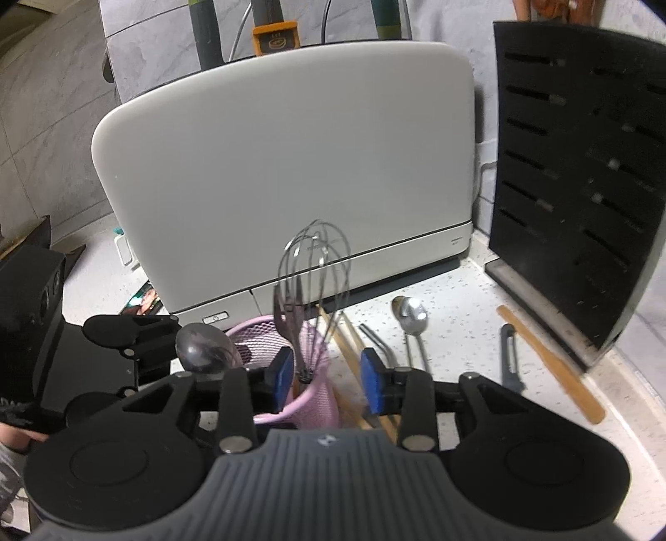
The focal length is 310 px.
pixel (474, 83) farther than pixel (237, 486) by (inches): 8.9
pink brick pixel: not in the image
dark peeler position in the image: (510, 358)
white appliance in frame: yes
